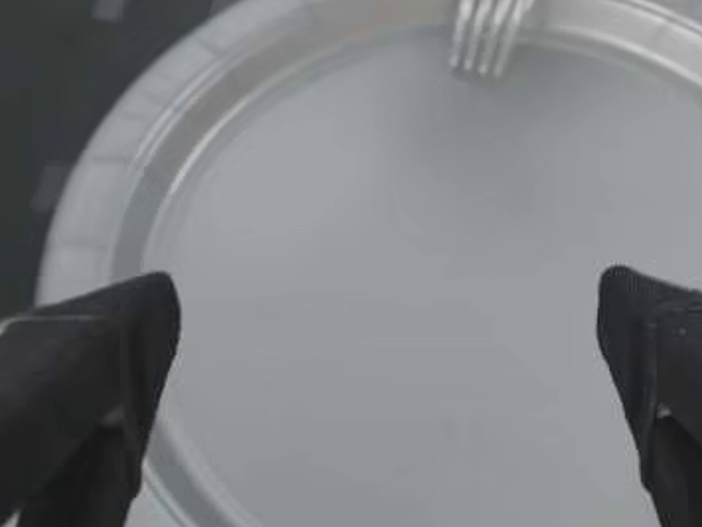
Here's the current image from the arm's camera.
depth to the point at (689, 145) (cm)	39
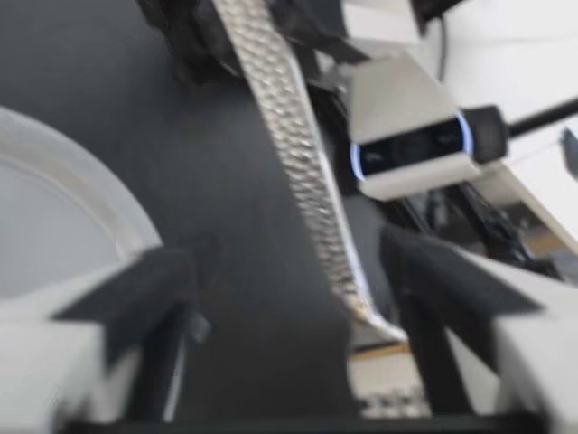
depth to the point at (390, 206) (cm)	72
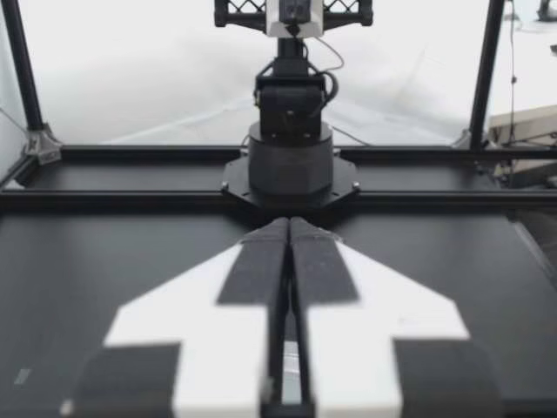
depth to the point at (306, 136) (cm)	71
